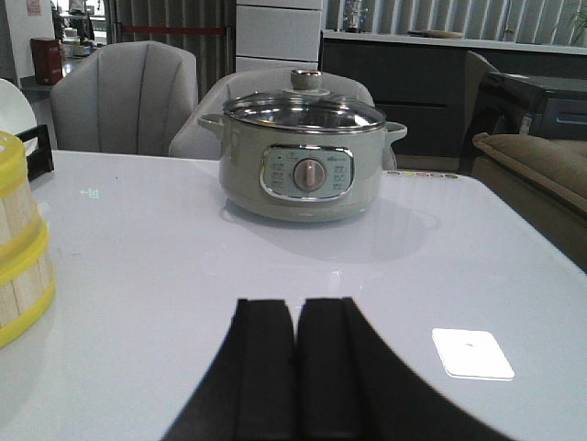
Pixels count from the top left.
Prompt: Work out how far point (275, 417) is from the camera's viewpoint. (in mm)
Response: 80 millimeters.

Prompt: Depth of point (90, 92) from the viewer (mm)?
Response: 1486 millimeters.

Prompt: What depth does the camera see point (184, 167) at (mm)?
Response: 837 millimeters.

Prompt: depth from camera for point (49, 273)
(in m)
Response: 0.439 meters.

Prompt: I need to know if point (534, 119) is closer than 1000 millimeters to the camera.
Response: No.

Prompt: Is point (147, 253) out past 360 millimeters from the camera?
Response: Yes.

